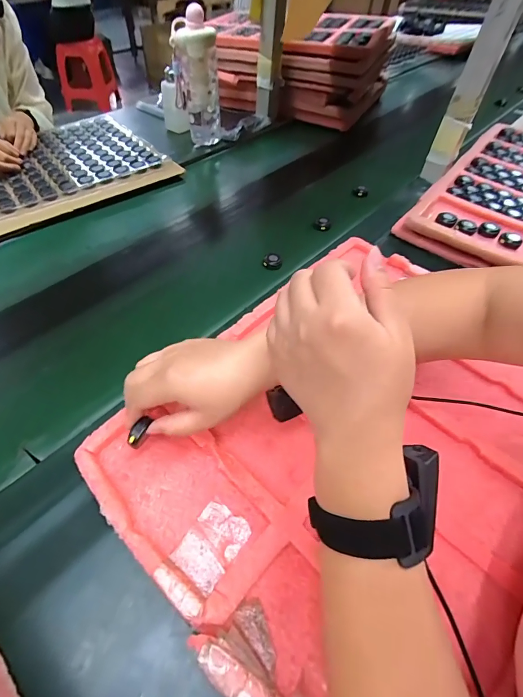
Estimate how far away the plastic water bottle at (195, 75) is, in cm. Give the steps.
Opposite edges: (191, 2), (198, 147)
Physical size ≈ 31.6 cm
Size in the image = √((198 − 191)² + (147 − 2)²) = 145 px
Focal length ≈ 360 px
Depth = focal length × physical size / size in the image = 360 × 31.6 / 145 = 78.5 cm
